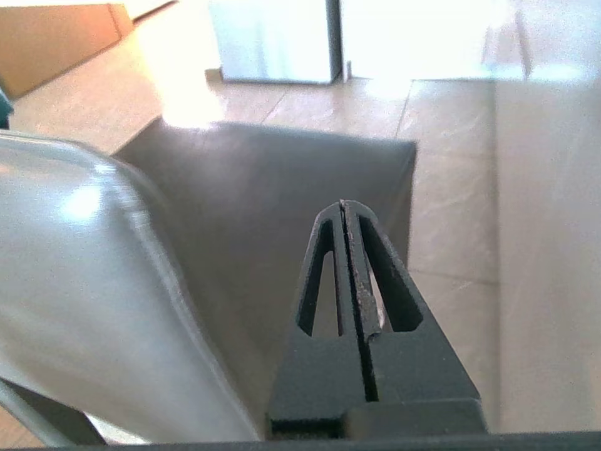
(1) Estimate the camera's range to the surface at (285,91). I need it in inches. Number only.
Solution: 81.2
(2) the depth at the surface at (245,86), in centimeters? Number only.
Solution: 214.3
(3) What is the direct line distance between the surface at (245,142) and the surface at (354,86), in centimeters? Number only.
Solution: 159.6
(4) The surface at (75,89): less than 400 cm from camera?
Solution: Yes.
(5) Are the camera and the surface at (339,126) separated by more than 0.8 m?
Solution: Yes.
